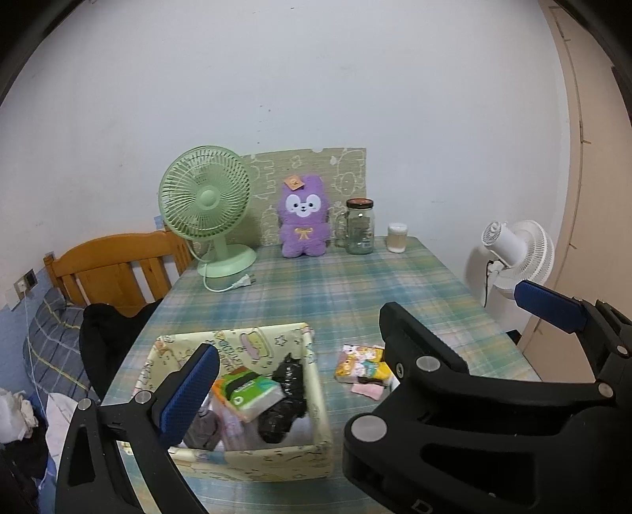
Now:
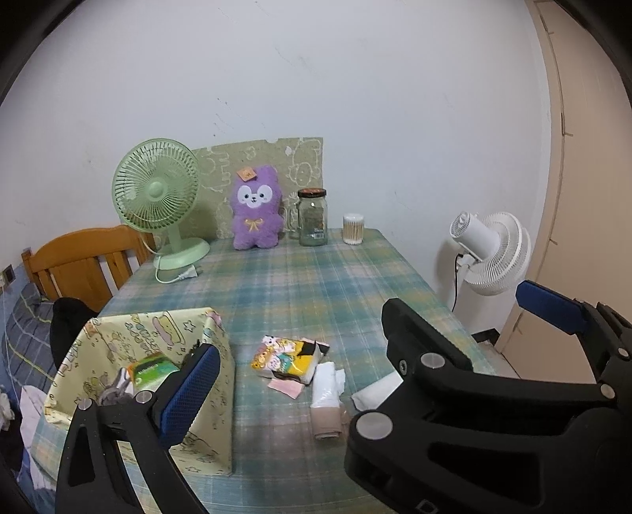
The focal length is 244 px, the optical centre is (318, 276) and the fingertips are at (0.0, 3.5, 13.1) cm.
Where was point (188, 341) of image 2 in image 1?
[277, 354]
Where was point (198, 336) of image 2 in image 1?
[290, 349]
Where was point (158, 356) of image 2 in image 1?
[247, 372]
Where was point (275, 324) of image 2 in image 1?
[344, 333]
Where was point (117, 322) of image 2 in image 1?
[195, 339]
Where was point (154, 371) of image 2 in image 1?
[253, 388]
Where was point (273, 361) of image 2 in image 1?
[358, 368]
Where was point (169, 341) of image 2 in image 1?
[255, 355]
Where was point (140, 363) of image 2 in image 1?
[229, 380]
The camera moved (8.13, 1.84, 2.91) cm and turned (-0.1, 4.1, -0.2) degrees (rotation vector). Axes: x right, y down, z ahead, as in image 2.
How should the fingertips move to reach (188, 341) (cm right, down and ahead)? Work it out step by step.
Same point in image 1: (277, 354)
Lens distortion: too large to triangulate
Depth: about 24.8 cm
Right of the camera: about -15.3 cm
Down from the camera: about 7.5 cm
Offset = (right, down, depth) - fingertips = (-15.3, 7.5, 24.8) - (0.0, 3.5, 13.1) = (-15.3, 4.0, 11.7) cm
Between the fingers? no
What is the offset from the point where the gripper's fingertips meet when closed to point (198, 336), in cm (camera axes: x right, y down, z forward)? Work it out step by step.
Same point in image 1: (290, 349)
Lens distortion: too large to triangulate
Depth: about 24.8 cm
Right of the camera: about -13.7 cm
Down from the camera: about 6.8 cm
Offset = (right, down, depth) - fingertips = (-13.7, 6.8, 24.8) - (0.0, 3.5, 13.1) = (-13.7, 3.3, 11.7) cm
Between the fingers? no
